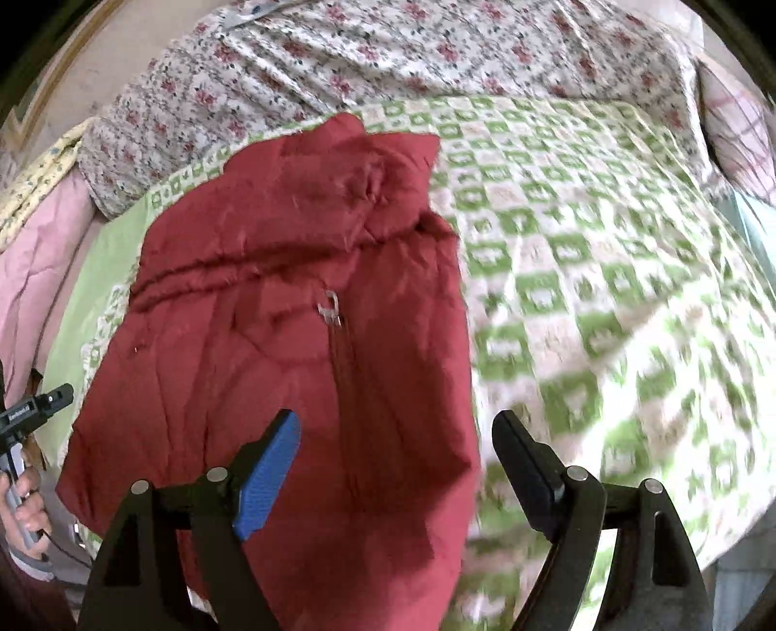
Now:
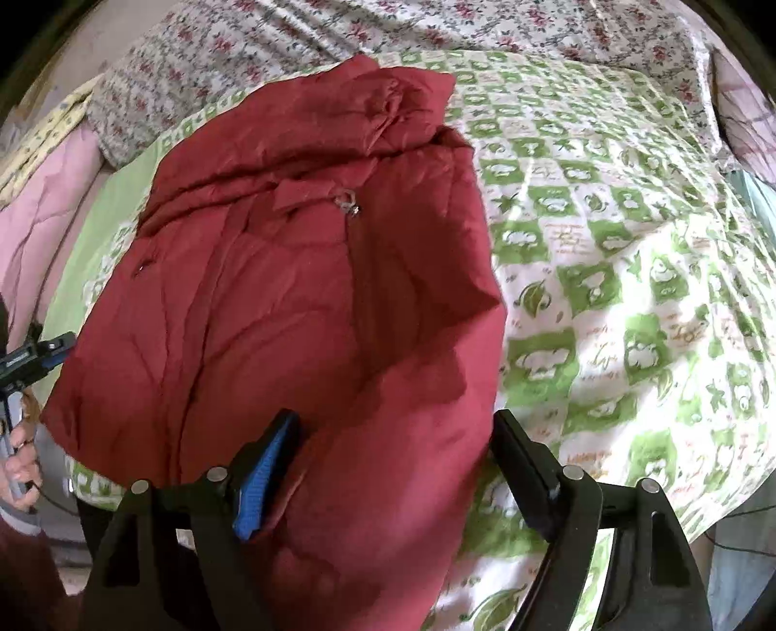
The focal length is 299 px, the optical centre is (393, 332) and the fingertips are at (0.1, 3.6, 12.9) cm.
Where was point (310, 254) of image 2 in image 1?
[297, 372]
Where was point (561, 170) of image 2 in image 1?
[550, 249]
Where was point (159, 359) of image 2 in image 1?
[162, 450]
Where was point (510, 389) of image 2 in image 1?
[485, 516]
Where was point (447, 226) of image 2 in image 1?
[428, 361]
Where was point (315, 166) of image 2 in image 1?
[297, 260]
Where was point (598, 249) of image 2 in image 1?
[584, 352]
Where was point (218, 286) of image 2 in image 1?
[211, 387]
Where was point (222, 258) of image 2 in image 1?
[213, 356]
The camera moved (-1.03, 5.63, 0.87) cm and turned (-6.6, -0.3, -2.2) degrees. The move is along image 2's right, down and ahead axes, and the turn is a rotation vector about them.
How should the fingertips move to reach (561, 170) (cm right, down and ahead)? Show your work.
Match in image 1: (550, 249)
Lens distortion: too large to triangulate
Depth by eye ≈ 21.9 cm
Right of the camera ≈ 15.9 cm
Down from the camera ≈ -15.3 cm
Offset = (right, down, depth) − fingertips = (15.9, -15.3, 21.9) − (0.1, 3.6, 12.9) = (15.8, -18.9, 9.0) cm
Between the fingers? no
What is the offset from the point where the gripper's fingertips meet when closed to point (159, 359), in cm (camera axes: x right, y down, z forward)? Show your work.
Match in image 1: (162, 450)
Lens distortion: too large to triangulate
Depth by eye ≈ 21.9 cm
Right of the camera ≈ -22.3 cm
Down from the camera ≈ 2.5 cm
Offset = (right, down, depth) − fingertips = (-22.3, 2.5, 21.9) − (0.1, 3.6, 12.9) = (-22.4, -1.1, 9.0) cm
Between the fingers? no
